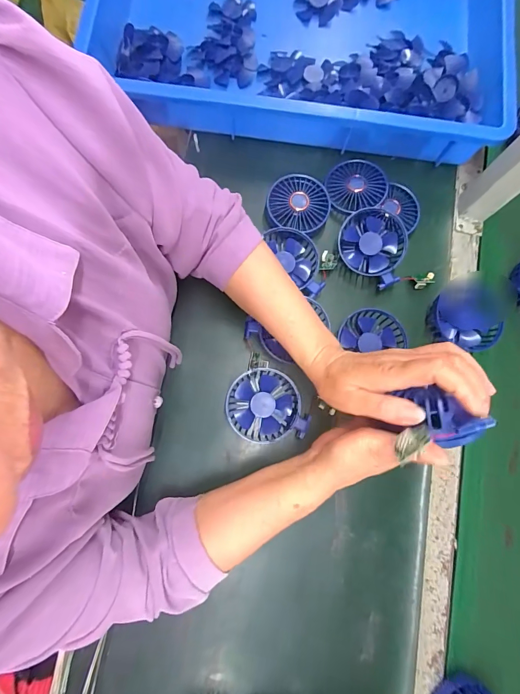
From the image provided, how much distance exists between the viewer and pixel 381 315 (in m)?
0.46

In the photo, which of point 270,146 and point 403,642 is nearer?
point 403,642

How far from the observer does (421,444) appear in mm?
256

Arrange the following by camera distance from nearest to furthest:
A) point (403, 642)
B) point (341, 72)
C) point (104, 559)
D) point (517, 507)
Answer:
point (104, 559), point (403, 642), point (341, 72), point (517, 507)

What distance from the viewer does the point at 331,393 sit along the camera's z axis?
319 millimetres

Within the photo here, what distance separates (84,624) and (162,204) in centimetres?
33.6

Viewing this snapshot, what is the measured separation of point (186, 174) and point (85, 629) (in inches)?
15.28

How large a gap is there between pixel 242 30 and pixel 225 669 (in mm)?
836

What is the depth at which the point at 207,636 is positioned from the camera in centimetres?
41.2

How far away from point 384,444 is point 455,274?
316mm

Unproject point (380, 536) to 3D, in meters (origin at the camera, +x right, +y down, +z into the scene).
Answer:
(0.147, 0.231, 0.426)

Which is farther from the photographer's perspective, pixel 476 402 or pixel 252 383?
pixel 252 383

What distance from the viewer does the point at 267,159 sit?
52.3cm

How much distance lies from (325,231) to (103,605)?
481mm

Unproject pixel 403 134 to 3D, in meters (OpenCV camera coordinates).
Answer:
(0.185, -0.274, 0.451)

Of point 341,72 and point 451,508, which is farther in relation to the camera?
point 341,72

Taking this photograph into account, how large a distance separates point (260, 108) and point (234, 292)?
239 millimetres

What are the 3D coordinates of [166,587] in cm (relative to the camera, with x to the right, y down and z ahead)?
(-8.7, 22.3, 32.5)

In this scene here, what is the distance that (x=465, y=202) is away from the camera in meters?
0.48

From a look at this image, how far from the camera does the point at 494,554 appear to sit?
0.79m

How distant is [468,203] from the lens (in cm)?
47.9

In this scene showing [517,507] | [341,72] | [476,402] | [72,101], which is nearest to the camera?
[72,101]

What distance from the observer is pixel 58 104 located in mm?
190
